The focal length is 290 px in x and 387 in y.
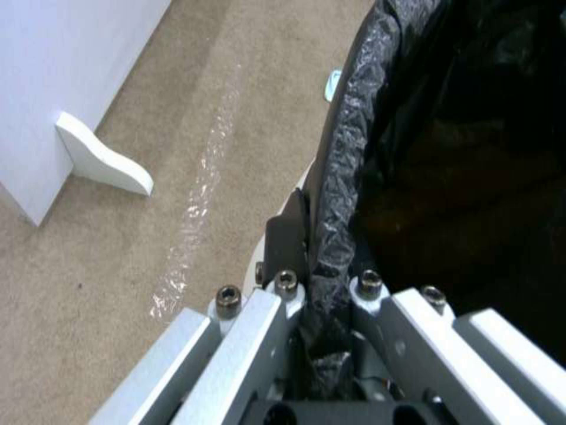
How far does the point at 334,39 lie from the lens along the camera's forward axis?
0.906 m

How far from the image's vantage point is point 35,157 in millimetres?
436

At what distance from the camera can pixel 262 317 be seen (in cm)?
8.2

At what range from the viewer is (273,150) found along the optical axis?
2.221 feet

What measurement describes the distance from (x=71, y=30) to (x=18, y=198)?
210 millimetres

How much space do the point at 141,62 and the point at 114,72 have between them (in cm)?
11.0

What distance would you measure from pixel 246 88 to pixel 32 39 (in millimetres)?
426

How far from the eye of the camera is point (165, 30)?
74.5cm

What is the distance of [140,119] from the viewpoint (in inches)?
24.58

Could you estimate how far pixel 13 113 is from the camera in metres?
0.387

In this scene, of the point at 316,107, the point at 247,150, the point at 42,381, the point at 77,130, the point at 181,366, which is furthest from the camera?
the point at 316,107

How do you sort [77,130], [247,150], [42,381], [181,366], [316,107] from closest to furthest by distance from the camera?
[181,366] → [42,381] → [77,130] → [247,150] → [316,107]

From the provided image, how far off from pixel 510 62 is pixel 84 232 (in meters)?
0.597

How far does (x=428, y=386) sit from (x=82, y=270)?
55.7cm

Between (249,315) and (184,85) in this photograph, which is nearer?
(249,315)

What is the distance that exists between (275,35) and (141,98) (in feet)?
1.336

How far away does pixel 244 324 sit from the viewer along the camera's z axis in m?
0.080

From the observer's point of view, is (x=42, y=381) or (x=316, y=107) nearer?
(x=42, y=381)

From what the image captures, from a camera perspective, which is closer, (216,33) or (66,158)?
(66,158)

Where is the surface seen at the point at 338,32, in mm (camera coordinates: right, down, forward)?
(181, -435, 925)

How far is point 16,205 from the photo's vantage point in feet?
1.407

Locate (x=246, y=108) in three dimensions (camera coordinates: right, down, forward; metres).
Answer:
(-0.088, -0.189, 0.704)

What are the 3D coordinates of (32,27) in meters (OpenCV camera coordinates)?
(-0.340, -0.189, 0.390)
